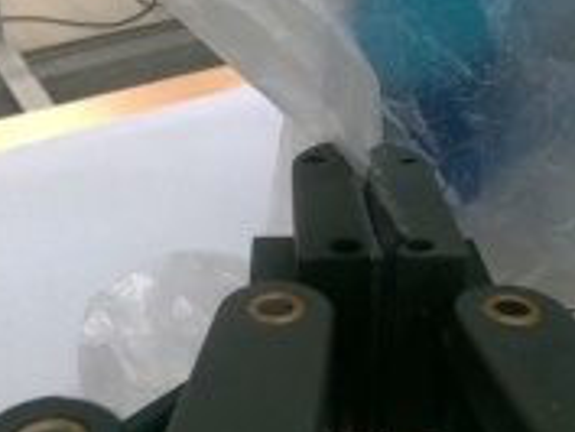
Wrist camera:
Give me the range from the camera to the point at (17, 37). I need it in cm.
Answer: 187.6 centimetres.
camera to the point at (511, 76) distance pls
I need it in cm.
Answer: 12.9 centimetres.
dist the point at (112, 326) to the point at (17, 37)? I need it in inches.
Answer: 68.3 inches.
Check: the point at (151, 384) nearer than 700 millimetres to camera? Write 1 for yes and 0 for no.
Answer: 1
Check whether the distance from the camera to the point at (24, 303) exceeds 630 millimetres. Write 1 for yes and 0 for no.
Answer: 0
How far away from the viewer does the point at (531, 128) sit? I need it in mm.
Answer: 132 millimetres.
